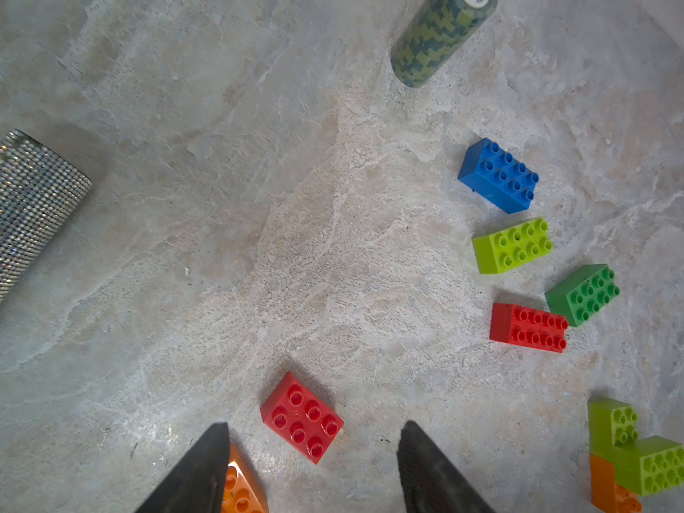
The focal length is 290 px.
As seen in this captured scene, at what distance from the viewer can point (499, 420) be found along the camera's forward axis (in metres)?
0.261

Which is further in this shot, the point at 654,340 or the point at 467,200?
the point at 654,340

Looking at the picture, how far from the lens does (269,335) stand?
19.3cm

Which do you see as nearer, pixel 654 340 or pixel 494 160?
pixel 494 160

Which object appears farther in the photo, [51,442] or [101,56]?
[101,56]

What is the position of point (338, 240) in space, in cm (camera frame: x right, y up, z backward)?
(-0.4, 1.0, -21.8)

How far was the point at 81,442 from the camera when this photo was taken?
14.8 cm

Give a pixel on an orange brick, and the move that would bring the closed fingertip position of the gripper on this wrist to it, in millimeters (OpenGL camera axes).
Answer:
(239, 488), offset (-53, -77, -70)

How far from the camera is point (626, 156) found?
0.349 metres

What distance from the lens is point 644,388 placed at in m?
0.334

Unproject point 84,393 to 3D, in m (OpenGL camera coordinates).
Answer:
(-0.151, -0.075, -0.150)

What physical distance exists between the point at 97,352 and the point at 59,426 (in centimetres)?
4.2

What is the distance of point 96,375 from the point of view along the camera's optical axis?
154 millimetres

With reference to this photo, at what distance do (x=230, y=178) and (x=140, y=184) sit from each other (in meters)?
0.054

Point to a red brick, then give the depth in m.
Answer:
(301, 417), 0.180 m

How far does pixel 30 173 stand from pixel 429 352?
0.273m

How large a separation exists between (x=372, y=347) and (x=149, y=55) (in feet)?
0.795

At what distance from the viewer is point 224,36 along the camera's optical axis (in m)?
0.197

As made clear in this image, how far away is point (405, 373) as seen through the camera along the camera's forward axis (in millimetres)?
230
